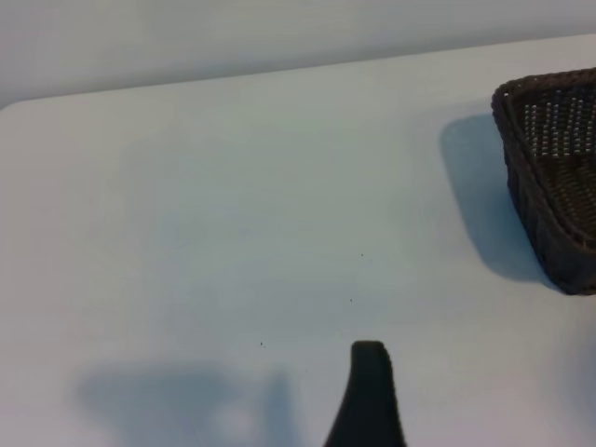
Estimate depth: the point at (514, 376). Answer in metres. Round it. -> 0.36 m
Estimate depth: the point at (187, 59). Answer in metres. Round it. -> 0.60 m
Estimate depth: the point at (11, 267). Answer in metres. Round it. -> 0.43 m
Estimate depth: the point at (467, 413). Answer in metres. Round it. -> 0.35 m
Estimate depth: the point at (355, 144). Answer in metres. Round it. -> 0.50 m
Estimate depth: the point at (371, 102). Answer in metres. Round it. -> 0.53 m
